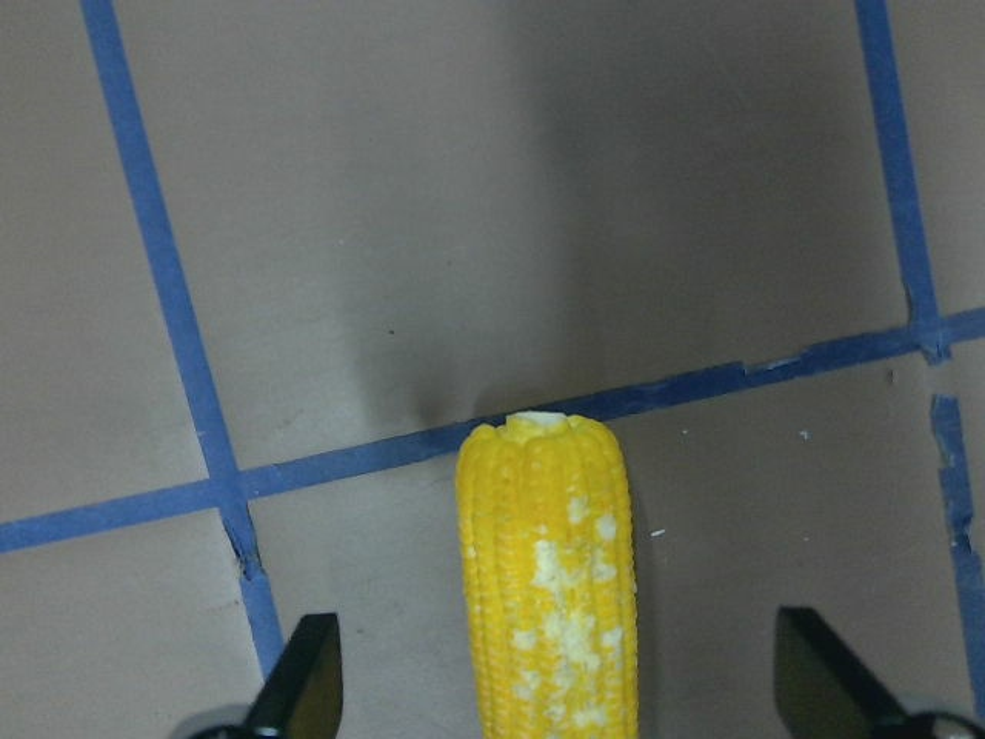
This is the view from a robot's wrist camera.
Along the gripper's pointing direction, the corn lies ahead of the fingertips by 3.1 cm.
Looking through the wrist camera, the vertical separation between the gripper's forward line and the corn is 1.2 cm up.
